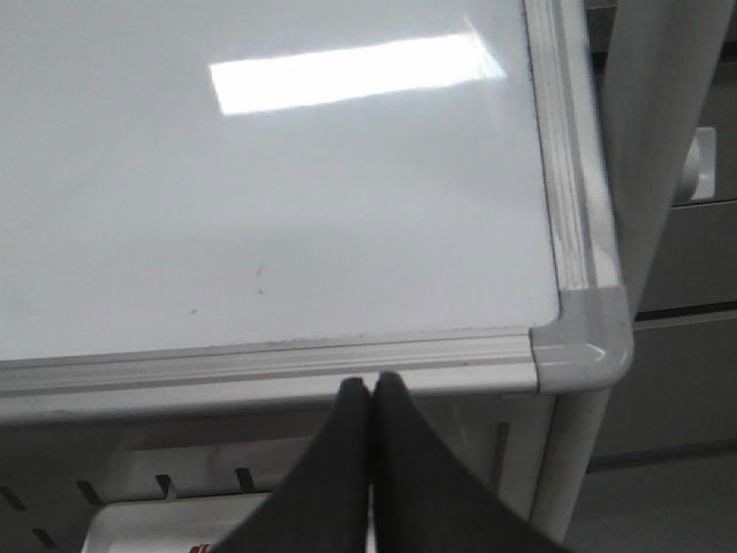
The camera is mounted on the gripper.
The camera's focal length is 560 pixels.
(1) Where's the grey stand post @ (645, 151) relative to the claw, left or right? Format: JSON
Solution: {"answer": "right"}
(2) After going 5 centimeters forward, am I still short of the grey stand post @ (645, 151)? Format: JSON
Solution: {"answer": true}
